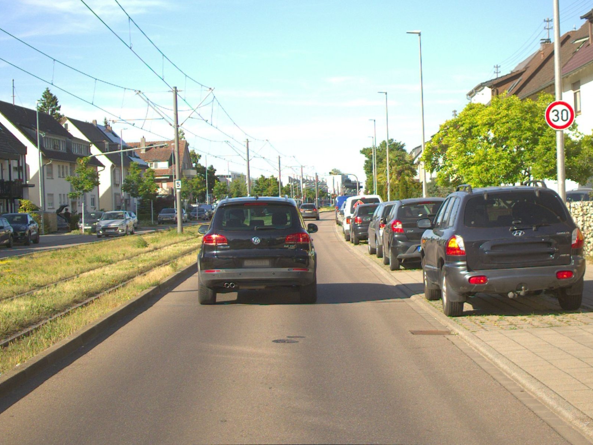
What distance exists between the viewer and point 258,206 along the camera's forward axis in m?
19.0

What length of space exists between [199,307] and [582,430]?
11.1 metres

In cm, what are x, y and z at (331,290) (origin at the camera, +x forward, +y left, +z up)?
(2260, -62, -121)

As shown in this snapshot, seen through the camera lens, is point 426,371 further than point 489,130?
No

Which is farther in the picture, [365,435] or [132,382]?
[132,382]

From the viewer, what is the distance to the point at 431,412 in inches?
384

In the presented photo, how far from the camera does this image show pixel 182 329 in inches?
635

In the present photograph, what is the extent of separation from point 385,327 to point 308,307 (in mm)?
3115

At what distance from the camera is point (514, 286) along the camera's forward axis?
51.8 ft

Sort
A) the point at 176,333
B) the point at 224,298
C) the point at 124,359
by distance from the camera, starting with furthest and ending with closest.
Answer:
1. the point at 224,298
2. the point at 176,333
3. the point at 124,359

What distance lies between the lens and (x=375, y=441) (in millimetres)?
8619

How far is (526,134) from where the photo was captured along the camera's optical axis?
43976 mm

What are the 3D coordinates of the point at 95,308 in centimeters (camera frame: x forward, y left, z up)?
(1930, 306, -130)

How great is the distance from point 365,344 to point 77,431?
19.2 feet

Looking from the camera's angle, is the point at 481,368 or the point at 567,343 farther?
the point at 567,343

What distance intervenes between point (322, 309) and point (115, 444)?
10733 millimetres

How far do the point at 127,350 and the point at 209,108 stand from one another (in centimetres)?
4820

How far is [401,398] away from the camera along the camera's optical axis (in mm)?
10418

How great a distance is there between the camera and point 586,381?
10.9 m

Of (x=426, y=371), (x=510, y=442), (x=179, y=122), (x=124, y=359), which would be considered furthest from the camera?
(x=179, y=122)

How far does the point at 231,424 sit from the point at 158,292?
1205cm

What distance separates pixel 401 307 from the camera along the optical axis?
1903 centimetres

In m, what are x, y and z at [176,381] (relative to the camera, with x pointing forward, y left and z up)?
(11.40, 1.07, -1.42)
